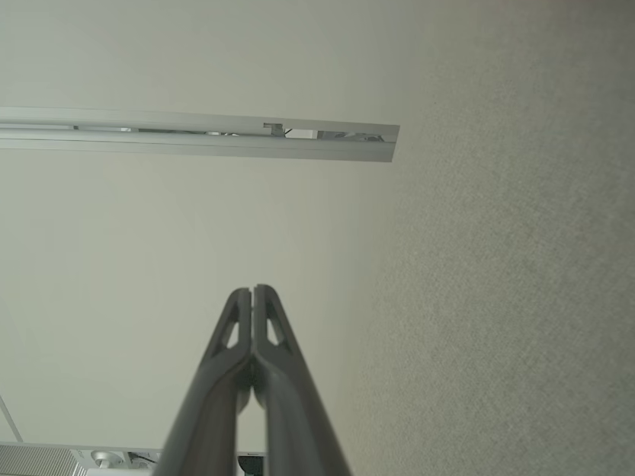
Question: What's the distance between the surface at (212, 84) and the surface at (308, 129)?
Answer: 19.7 centimeters.

Question: Say whether the surface at (308, 129) is located less than 100 centimeters from the camera that shot this.
Answer: Yes.

Question: Tell me how far into the scene the surface at (248, 187) sits, measured from the camera.
Answer: 77.5 centimeters.

Question: what depth is the surface at (570, 408) at
Answer: 18.3 centimeters.

Question: Would you say the surface at (212, 84) or the surface at (373, 356) is farther from the camera?
Answer: The surface at (212, 84).

Question: the camera and the surface at (255, 48) more than 33 centimeters apart?
Answer: Yes.

